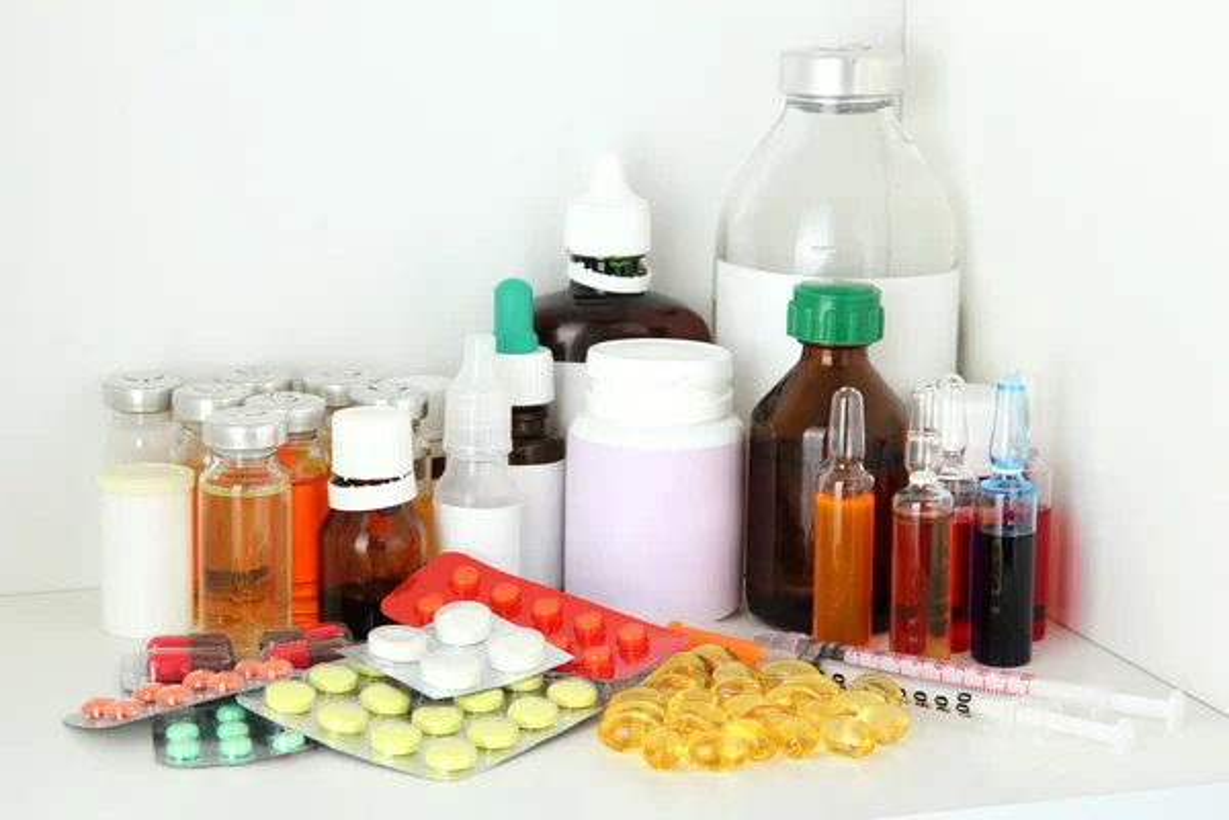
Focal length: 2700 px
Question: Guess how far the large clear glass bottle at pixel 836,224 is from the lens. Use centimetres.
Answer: 84.0 centimetres

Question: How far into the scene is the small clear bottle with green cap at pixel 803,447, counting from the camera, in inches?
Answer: 31.3 inches

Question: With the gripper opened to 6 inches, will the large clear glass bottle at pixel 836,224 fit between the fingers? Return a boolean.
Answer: true

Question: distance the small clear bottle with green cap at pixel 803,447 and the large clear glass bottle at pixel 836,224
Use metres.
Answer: 0.083 metres

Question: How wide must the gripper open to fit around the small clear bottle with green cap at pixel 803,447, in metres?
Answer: 0.046 metres

